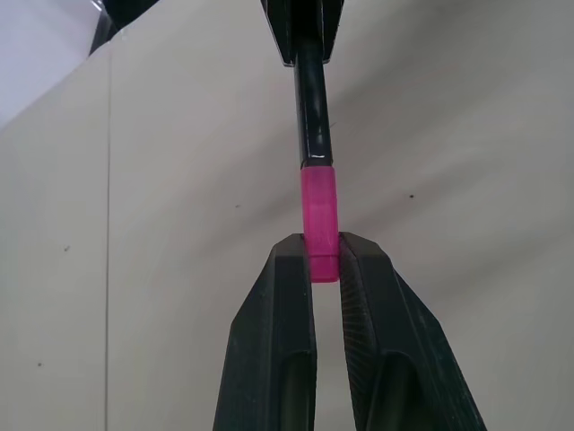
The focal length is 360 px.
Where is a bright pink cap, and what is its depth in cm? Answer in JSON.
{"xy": [320, 210], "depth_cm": 9.9}
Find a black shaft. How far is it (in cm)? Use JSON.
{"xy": [311, 108], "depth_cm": 10.9}
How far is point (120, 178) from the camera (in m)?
0.333
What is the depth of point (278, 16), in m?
0.112
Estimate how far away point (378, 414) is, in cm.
6.4
